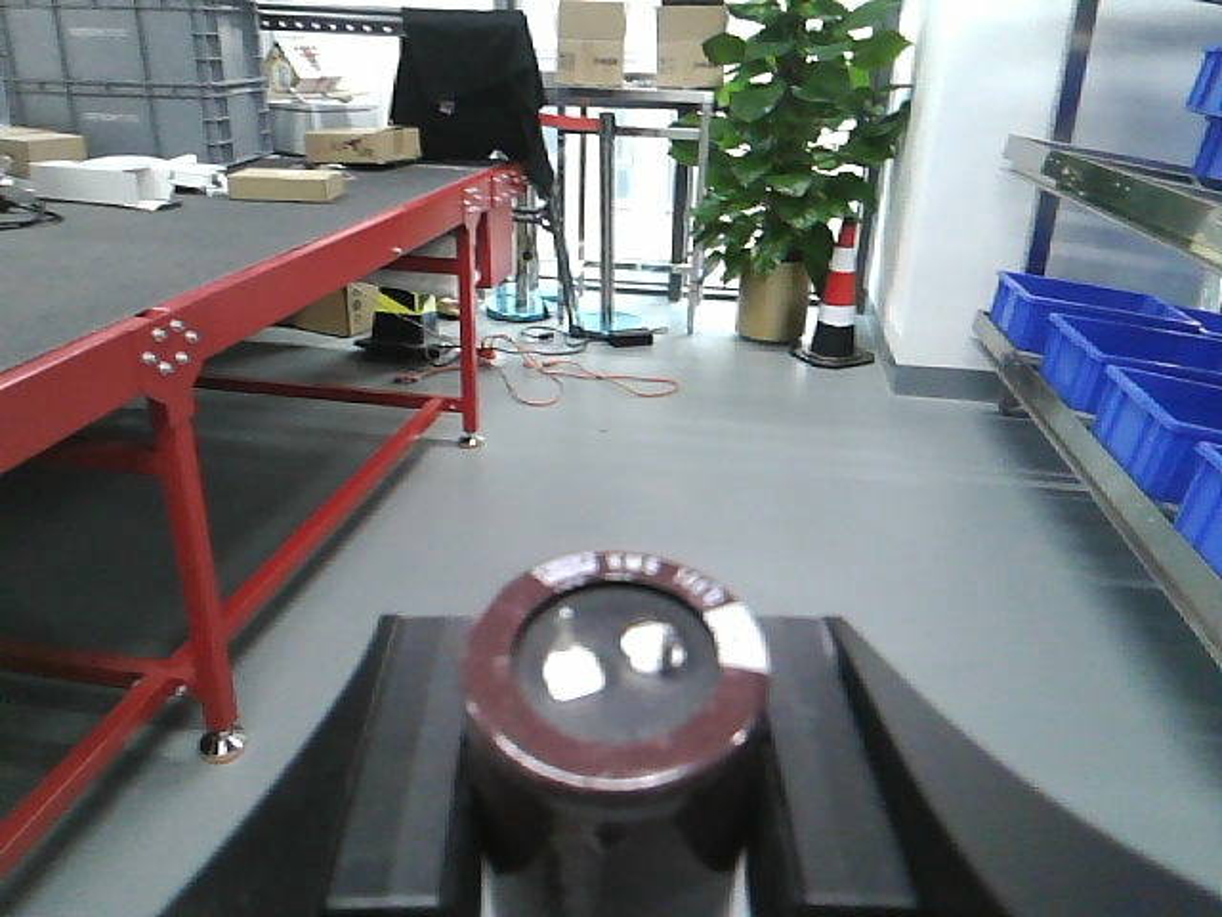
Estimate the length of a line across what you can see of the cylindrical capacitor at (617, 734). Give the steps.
Physical size: about 2.6 cm
Opposite edges: (468, 734), (758, 734)
Size in pixels = 758 - 468 = 290 px
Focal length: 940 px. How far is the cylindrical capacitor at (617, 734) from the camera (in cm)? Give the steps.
Distance = focal length * physical size / size in pixels = 940 * 2.6 / 290 = 8.4 cm
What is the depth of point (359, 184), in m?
2.285
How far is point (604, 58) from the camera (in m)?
3.362
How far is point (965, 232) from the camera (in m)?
3.119
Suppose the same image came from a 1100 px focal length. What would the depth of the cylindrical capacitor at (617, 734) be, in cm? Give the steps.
Distance = focal length * physical size / size in pixels = 1100 * 2.6 / 290 = 9.9 cm
